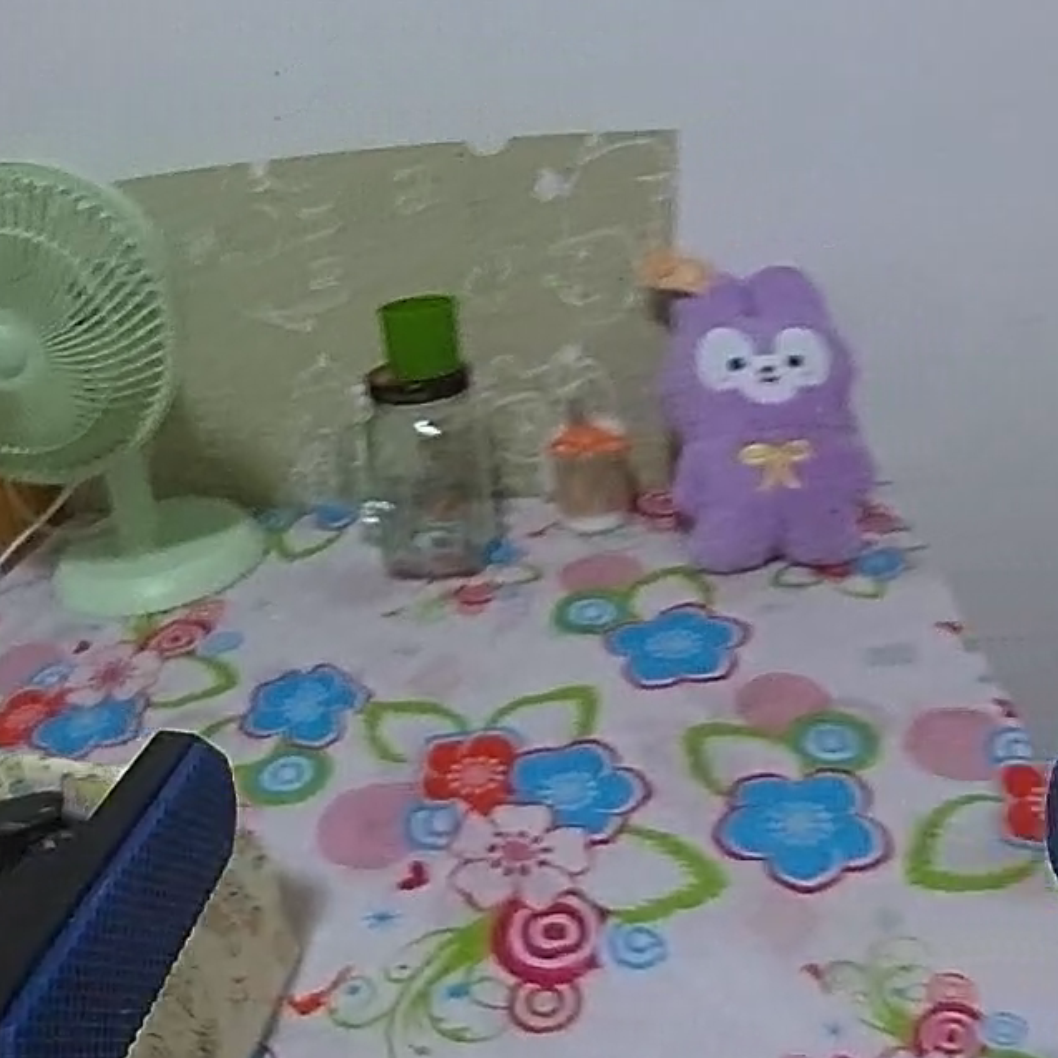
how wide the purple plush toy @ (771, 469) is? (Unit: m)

~0.121 m

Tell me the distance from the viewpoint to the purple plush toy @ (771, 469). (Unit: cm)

~66.8 cm

